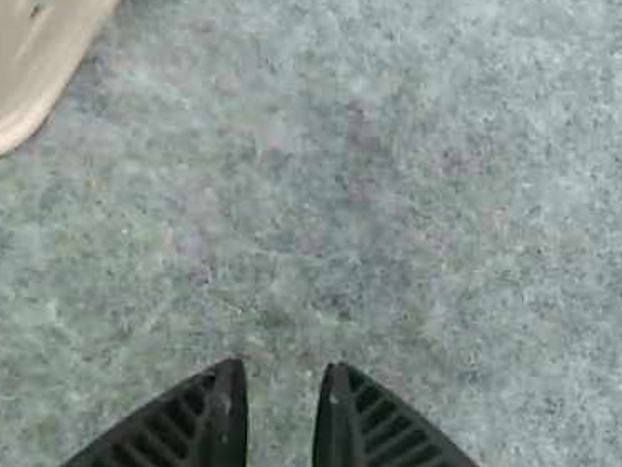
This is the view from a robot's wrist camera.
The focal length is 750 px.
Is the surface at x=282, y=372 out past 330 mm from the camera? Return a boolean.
false

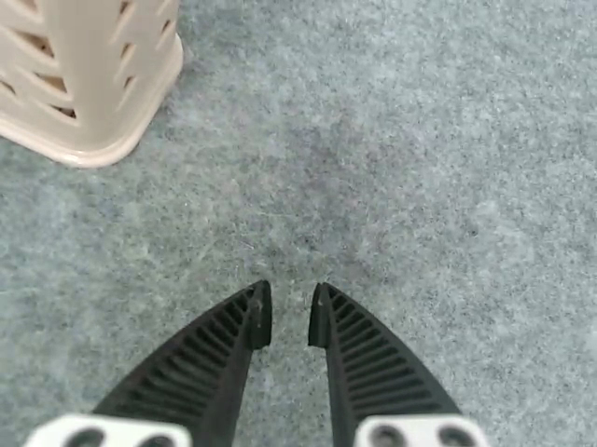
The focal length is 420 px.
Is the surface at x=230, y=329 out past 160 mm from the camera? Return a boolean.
false

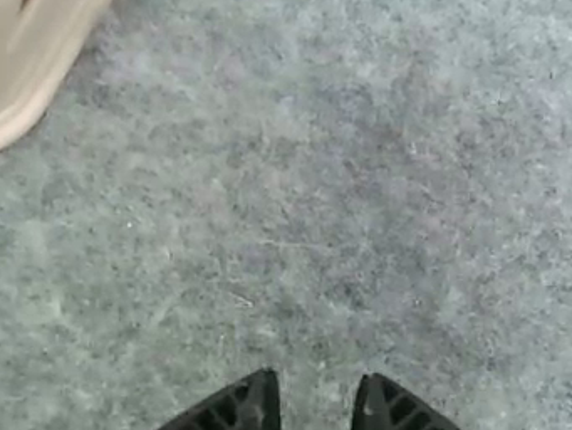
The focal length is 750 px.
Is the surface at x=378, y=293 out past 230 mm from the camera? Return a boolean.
false

